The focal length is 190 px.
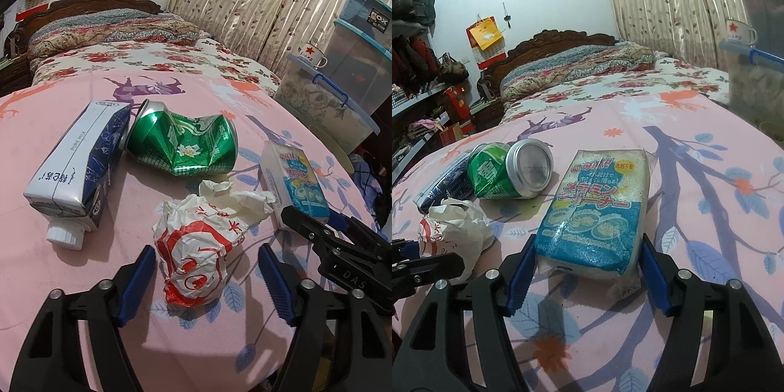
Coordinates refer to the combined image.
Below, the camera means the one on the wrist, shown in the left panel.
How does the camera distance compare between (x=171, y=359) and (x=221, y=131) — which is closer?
(x=171, y=359)

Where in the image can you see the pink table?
(17, 272)

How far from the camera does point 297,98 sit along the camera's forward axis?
0.59 metres

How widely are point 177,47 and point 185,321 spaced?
1.45 meters

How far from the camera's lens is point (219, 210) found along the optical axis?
10.6 cm

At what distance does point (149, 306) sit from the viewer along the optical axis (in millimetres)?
109

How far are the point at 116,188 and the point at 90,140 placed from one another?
54 mm

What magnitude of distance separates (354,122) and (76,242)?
0.80 meters

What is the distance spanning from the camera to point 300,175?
0.586ft

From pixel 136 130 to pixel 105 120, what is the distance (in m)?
0.03

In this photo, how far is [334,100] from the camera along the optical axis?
1.543ft

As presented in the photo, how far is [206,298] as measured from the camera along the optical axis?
9.5cm

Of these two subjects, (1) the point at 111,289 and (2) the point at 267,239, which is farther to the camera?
(2) the point at 267,239

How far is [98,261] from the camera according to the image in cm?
11.5

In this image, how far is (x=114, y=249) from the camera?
124mm

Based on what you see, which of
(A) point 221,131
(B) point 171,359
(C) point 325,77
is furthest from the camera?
(C) point 325,77

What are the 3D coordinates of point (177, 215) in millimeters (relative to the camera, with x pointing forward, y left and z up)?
(98, 10, -10)

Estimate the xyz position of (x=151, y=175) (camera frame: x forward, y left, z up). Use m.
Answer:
(0.174, 0.042, 0.019)
